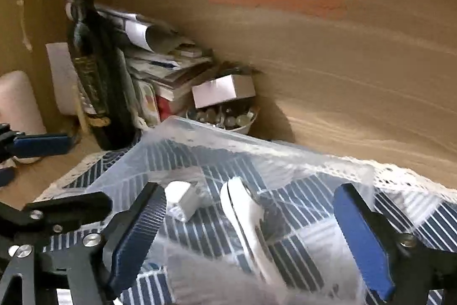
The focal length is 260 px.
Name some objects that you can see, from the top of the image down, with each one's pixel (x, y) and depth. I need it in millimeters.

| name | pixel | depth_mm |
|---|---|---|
| stack of papers | [161, 66] | 347 |
| small white box | [230, 87] | 356 |
| small white object | [183, 200] | 261 |
| small white object | [239, 204] | 255 |

